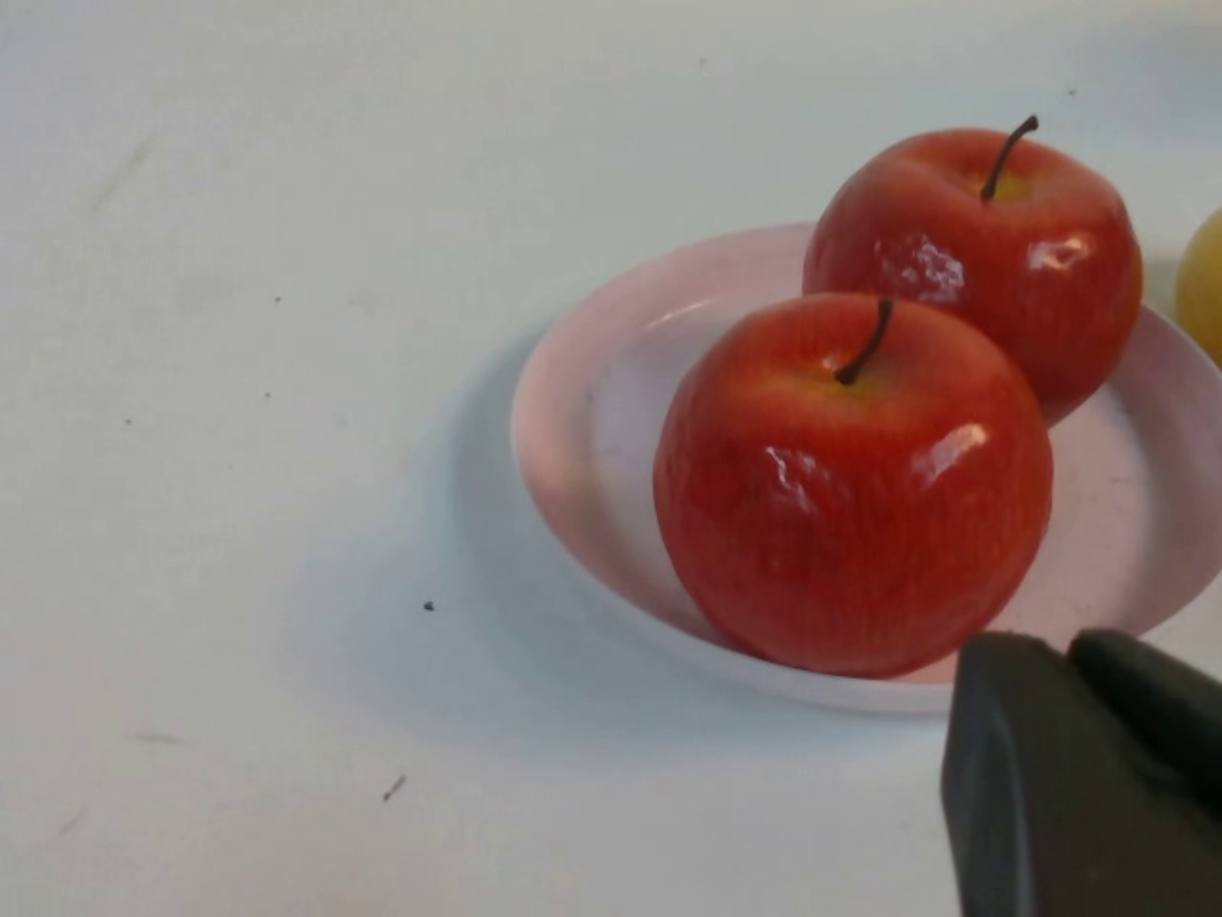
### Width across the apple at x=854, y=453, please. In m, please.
Around 0.079 m across.

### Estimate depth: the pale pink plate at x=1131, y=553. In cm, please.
Its depth is about 28.8 cm.

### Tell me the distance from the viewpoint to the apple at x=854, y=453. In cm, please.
Looks like 21.3 cm.

